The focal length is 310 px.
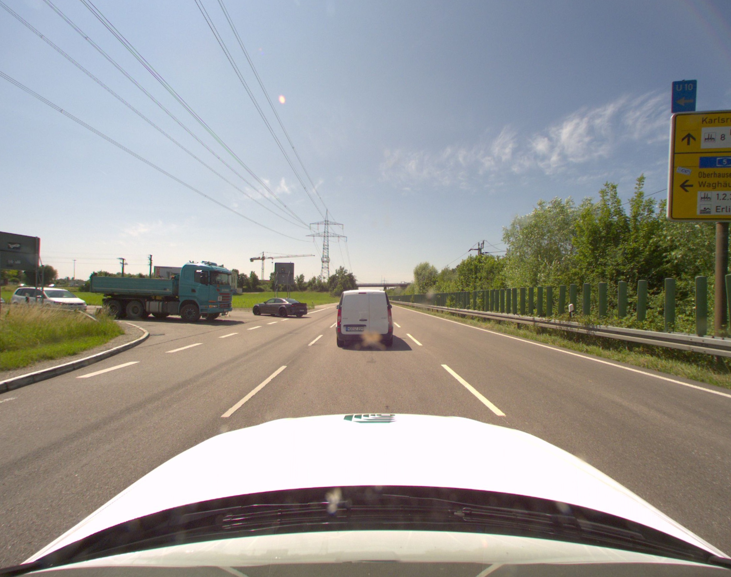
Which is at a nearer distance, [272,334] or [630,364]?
[630,364]

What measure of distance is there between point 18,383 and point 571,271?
696 inches

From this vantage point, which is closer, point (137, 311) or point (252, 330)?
point (252, 330)

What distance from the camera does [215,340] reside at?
11351 millimetres

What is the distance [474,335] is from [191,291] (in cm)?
1531

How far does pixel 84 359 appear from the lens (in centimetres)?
740

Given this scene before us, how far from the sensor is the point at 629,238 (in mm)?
11901

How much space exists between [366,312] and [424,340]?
2984 millimetres

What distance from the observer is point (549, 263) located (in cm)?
1689

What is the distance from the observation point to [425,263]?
2067 inches

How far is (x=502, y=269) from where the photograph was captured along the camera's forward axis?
941 inches

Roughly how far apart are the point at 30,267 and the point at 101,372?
43.6 ft

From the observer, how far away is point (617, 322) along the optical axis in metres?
8.52

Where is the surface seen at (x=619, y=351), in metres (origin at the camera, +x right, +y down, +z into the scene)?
(6.70, 1.65, 8.28)

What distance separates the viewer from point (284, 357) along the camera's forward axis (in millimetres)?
7930

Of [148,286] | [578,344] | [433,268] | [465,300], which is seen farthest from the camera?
[433,268]

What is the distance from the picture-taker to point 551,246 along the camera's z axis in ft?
54.4

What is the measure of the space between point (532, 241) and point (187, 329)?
724 inches

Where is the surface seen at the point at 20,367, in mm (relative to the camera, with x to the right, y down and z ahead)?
(-6936, 1575, 6297)

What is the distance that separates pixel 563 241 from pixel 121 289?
2591 centimetres

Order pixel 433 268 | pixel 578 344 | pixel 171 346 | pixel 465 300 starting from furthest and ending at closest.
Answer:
pixel 433 268, pixel 465 300, pixel 171 346, pixel 578 344

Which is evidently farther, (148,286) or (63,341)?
(148,286)

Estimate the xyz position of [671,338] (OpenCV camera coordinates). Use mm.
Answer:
(6607, 1076, 6771)
